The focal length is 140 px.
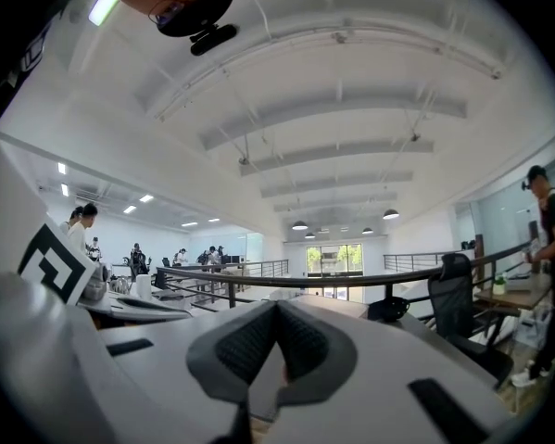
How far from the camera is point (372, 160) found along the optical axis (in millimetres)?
3421

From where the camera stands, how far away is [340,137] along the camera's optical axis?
2.848 meters

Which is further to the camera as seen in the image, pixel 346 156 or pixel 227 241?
pixel 227 241

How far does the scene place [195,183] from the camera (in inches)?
102.28

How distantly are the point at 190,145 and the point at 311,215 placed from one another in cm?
559.5

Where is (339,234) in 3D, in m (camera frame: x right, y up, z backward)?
(2.982, -0.560, -6.374)

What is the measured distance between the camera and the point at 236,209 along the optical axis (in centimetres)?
388.7

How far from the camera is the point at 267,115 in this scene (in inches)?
88.91

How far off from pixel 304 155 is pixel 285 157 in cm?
49.7

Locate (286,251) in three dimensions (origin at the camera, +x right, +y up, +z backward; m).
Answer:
(0.457, -1.460, -6.767)

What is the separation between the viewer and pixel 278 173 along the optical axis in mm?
4273

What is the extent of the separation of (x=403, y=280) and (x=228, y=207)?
363.9 centimetres

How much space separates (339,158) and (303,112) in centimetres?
164.9

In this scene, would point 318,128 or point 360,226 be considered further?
point 360,226

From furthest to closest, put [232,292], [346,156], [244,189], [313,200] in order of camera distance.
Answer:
1. [313,200]
2. [244,189]
3. [346,156]
4. [232,292]

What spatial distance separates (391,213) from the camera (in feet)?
11.654

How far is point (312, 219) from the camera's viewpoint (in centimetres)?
674.5

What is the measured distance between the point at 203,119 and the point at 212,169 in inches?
46.89

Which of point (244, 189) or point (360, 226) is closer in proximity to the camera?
point (244, 189)

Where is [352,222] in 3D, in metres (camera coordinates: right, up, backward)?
(3.602, -0.017, -6.255)

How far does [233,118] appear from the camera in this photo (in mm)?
2231

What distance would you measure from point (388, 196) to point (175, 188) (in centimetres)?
687.7

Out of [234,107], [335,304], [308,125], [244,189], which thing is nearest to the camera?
[335,304]
